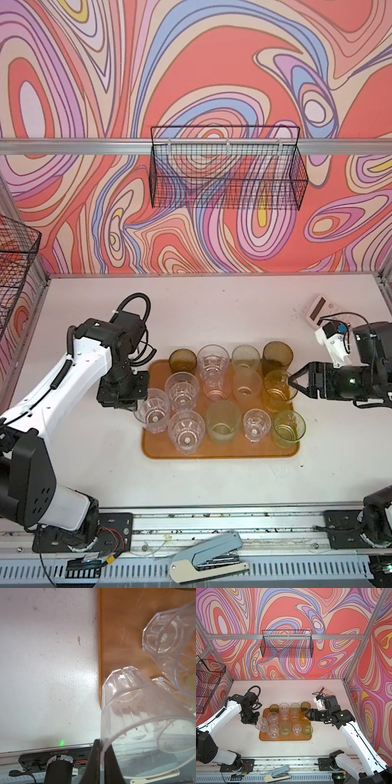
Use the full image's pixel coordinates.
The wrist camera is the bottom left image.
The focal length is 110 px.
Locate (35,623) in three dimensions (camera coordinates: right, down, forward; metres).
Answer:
(-0.084, -0.078, 0.149)

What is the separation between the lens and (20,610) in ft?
0.462

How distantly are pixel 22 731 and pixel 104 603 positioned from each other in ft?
0.909

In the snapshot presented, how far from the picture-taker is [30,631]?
6.02 inches

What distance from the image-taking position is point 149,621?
0.153 m

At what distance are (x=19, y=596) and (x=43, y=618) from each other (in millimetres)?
31

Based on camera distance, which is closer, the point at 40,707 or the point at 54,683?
the point at 54,683

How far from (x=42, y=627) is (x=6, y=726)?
8.19 inches

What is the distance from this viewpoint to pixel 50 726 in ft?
0.799

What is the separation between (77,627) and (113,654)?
6.5 centimetres

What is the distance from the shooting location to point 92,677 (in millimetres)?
193

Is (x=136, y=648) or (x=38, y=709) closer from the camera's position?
(x=136, y=648)

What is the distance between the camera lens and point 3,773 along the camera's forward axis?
30.9 cm

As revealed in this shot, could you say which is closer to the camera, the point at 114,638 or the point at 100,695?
the point at 114,638

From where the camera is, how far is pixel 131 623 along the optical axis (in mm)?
153

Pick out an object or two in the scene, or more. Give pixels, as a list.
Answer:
- clear faceted glass (138, 707)

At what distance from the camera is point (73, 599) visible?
13.9 cm

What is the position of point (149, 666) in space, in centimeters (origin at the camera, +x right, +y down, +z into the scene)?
(9.0, -3.1, 18.8)
